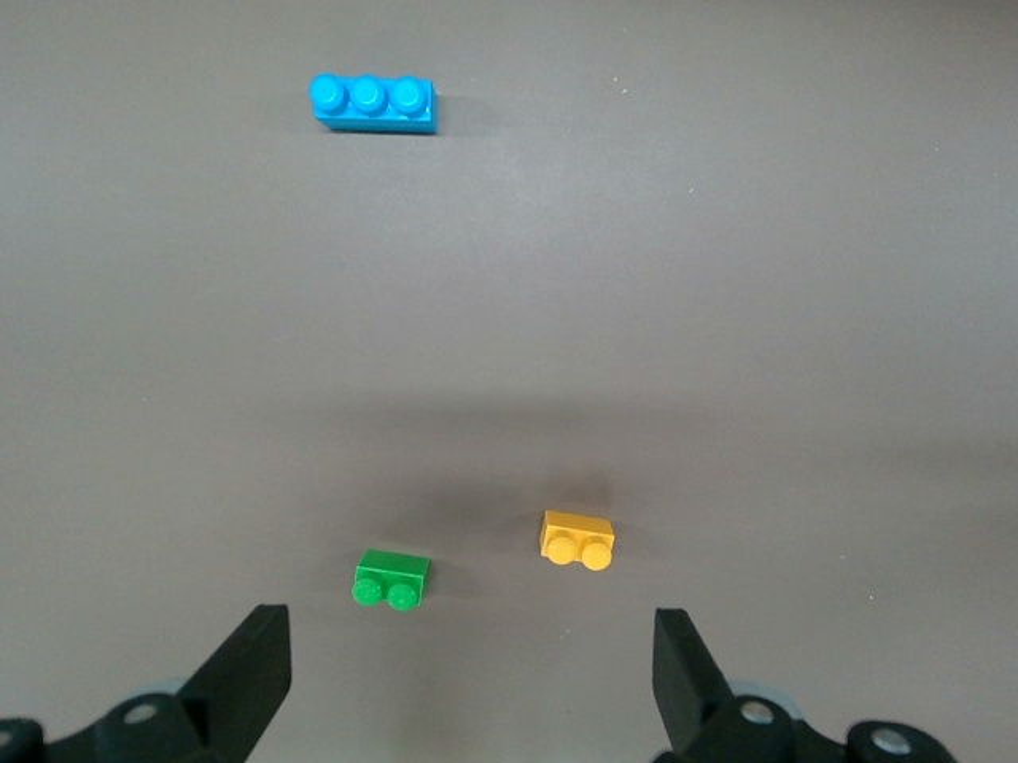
**Question:** If the wrist rolled 180 degrees so the camera is upside down, would the small orange-yellow two-stud plastic block at (570,536) show up to the right or left of the blue three-stud brick at (358,104)?
**Answer:** left

**Question:** If x-coordinates increased from the right edge toward the left edge, would the blue three-stud brick at (358,104) have a lower x-coordinate than the small orange-yellow two-stud plastic block at (570,536)?
**Answer:** no

